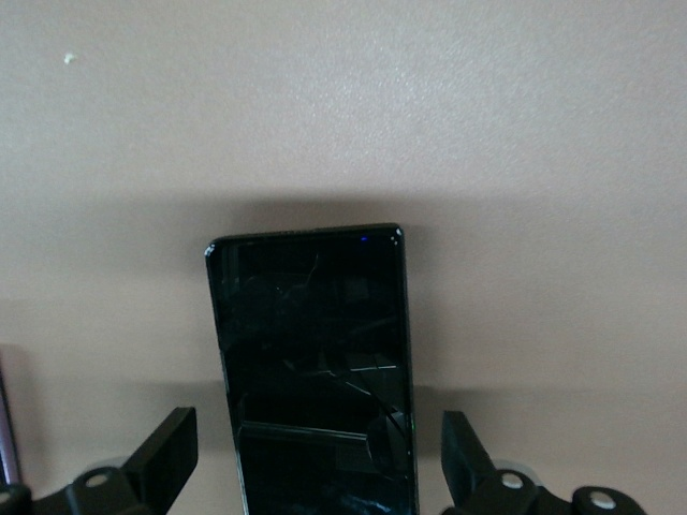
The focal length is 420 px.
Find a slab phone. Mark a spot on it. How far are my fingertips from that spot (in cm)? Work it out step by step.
Where the fingertips would meet: at (320, 419), depth: about 16.4 cm
Slab phone: at (317, 376), depth: about 14.1 cm
Forward = object depth - fingertip depth = 14.1 - 16.4 = -2.3 cm
Right of the fingertips: about 0.0 cm
Down from the fingertips: about -2.4 cm
Distance = sqrt(forward^2 + right^2 + down^2) = sqrt((-2.3)^2 + 0.0^2 + (-2.4)^2) = 3.3 cm
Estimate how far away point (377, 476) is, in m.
0.147
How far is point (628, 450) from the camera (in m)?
0.165
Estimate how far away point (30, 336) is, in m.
0.164
